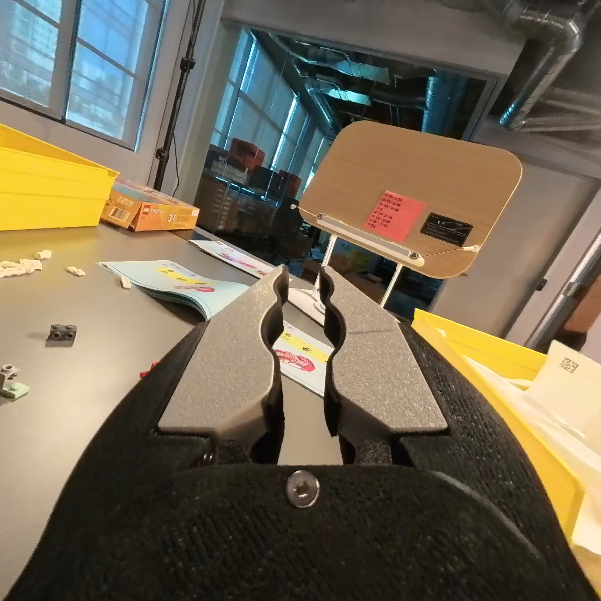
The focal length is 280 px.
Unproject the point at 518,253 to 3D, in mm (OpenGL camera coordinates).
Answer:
(2704, 589, -3431)

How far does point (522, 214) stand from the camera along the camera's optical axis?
3.350 metres

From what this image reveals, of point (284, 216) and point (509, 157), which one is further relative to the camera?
point (284, 216)

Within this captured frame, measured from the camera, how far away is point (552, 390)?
0.879ft

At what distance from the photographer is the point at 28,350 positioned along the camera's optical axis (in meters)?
0.207

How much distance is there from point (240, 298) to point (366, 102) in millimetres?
5166

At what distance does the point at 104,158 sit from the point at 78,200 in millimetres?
3303

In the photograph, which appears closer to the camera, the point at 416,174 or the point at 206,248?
the point at 416,174

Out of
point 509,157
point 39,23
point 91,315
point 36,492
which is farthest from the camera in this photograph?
point 39,23

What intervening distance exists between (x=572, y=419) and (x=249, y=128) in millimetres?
5392

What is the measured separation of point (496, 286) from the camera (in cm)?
357.2

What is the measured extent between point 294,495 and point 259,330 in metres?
0.049

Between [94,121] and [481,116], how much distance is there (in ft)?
12.538

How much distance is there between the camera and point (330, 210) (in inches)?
21.41

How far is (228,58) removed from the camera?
321.8 cm

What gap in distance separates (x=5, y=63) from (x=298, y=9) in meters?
2.499

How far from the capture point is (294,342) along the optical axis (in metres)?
0.382

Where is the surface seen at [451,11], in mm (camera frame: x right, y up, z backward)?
(1236, 2369, -2229)

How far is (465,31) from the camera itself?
2218 mm

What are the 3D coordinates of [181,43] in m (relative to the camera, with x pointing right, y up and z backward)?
(-1.302, 2.805, -3.021)

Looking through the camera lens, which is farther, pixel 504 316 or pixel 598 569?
pixel 504 316

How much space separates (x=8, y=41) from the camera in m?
2.088

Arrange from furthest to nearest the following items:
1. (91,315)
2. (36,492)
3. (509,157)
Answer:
(509,157) > (91,315) > (36,492)
